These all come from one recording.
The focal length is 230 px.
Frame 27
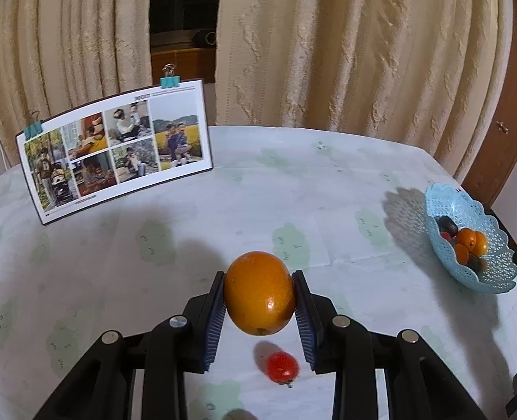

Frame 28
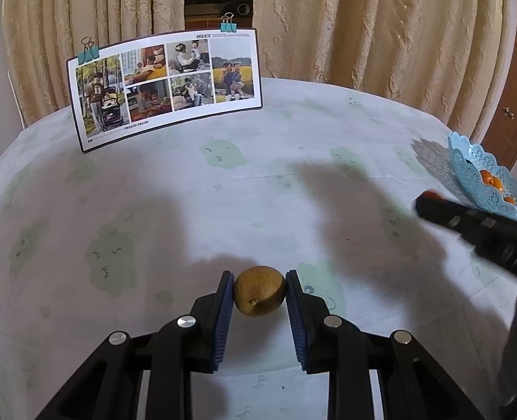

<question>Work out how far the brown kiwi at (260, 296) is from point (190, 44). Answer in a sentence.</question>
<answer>The segment joining the brown kiwi at (260, 296) and point (190, 44) has a length of 341 mm.</answer>
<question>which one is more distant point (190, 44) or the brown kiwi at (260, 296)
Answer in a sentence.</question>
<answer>Seen from the camera, of point (190, 44) and the brown kiwi at (260, 296) the further one is point (190, 44).</answer>
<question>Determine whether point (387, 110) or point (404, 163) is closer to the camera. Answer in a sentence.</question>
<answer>When point (387, 110) and point (404, 163) are compared by distance to the camera, the closer is point (404, 163).</answer>
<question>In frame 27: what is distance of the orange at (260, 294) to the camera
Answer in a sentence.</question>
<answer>The orange at (260, 294) lies at roughly 95 mm from the camera.</answer>
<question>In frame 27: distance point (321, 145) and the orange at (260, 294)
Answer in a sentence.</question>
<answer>Between point (321, 145) and the orange at (260, 294), the distance is 410 mm.</answer>
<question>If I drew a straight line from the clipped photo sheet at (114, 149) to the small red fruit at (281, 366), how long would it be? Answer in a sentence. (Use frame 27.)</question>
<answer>Measured in 3D, the distance from the clipped photo sheet at (114, 149) to the small red fruit at (281, 366) is 320 mm.</answer>
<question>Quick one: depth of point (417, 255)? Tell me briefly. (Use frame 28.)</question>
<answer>The distance from the camera to point (417, 255) is 178 mm.</answer>
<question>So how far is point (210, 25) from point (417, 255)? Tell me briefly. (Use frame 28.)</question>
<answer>Straight-line distance, point (210, 25) to point (417, 255): 751 mm.</answer>
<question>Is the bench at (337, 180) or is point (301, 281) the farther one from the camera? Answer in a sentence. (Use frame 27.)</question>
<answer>In terms of distance to the camera, between the bench at (337, 180) and point (301, 281) the larger belongs to the bench at (337, 180).</answer>
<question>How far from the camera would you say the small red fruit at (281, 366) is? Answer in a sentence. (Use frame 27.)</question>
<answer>The estimated depth of the small red fruit at (281, 366) from the camera is 146 mm.</answer>
